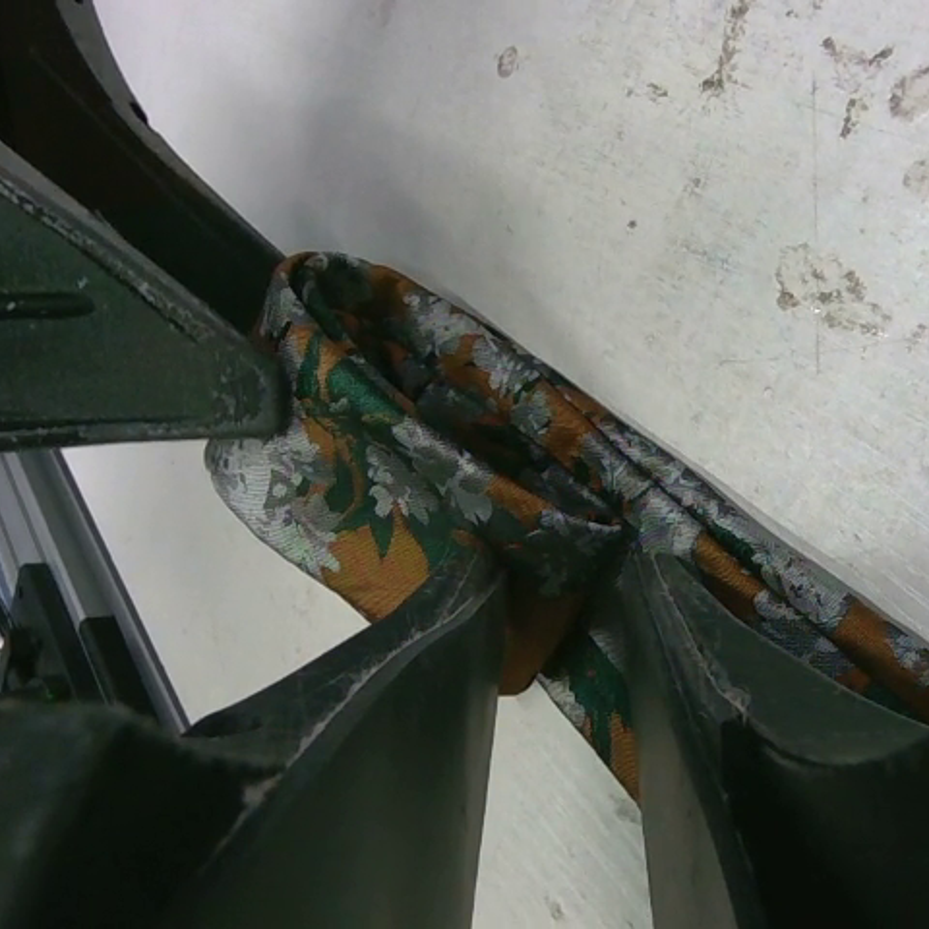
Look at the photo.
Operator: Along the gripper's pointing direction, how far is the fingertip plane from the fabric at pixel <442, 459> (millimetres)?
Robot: about 12 millimetres
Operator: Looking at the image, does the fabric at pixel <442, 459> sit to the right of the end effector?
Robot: no
